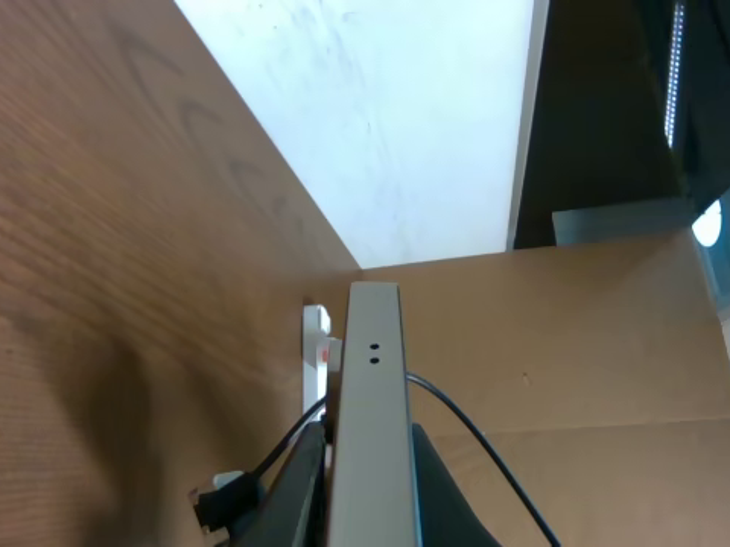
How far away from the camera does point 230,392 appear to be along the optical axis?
0.526 meters

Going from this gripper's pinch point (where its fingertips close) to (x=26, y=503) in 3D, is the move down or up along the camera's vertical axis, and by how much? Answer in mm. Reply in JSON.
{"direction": "down", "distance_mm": 96}

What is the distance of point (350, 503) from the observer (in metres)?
0.065

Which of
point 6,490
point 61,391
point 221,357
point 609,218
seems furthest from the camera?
point 609,218

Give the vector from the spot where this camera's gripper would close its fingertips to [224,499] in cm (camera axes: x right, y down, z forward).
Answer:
(-9.1, 10.9, 21.8)

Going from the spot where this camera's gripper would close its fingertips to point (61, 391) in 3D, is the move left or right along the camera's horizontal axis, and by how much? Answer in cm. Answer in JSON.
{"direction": "left", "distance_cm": 19.1}

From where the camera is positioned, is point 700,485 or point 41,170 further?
point 700,485

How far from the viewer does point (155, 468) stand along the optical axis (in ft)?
1.289

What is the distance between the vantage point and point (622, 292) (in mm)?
1039

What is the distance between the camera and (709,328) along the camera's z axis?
969mm

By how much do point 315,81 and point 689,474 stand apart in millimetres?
933

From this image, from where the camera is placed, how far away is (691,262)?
1.029 metres

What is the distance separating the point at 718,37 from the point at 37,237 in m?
0.789

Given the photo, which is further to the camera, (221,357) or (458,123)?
(458,123)

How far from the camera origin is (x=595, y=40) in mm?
611

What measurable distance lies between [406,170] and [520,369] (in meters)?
0.501

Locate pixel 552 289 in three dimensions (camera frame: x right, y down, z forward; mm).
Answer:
(416, 35, 1080)

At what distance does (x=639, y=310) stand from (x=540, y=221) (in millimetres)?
278

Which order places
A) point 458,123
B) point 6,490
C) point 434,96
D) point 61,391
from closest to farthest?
1. point 6,490
2. point 61,391
3. point 434,96
4. point 458,123

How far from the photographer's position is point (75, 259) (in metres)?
0.334

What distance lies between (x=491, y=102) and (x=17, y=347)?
23.41 inches

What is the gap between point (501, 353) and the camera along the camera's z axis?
3.451 feet

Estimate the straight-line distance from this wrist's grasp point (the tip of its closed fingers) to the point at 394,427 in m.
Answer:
0.021

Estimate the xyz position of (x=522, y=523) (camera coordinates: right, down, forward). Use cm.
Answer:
(29.5, 46.8, 91.0)

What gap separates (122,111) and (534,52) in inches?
17.97

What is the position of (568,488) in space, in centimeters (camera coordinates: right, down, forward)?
(38.6, 40.8, 92.1)

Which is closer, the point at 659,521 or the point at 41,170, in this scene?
the point at 41,170
